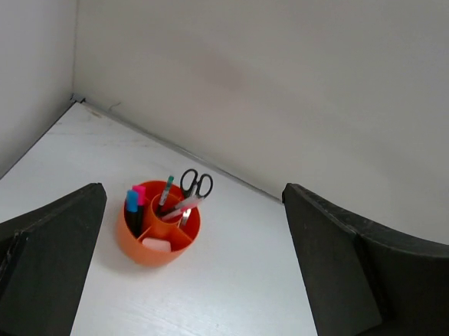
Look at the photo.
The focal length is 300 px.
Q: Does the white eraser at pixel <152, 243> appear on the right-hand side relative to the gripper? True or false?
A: False.
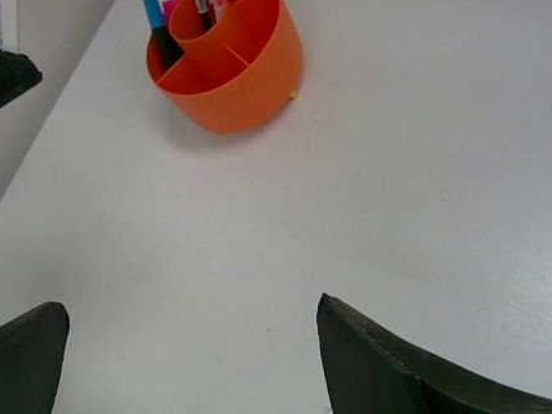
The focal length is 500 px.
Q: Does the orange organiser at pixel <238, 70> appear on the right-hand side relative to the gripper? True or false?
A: True.
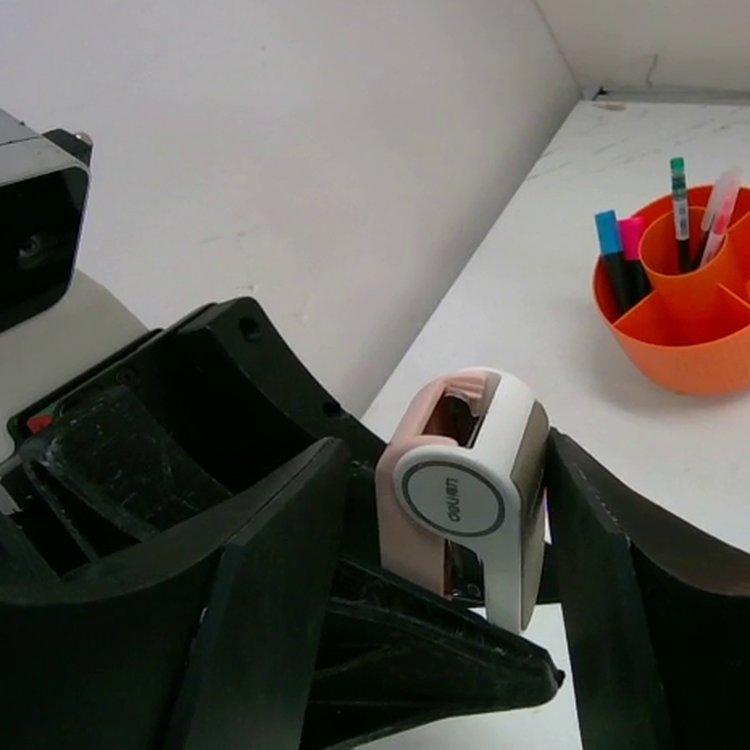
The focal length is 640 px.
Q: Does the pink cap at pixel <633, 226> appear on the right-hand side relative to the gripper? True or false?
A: True.
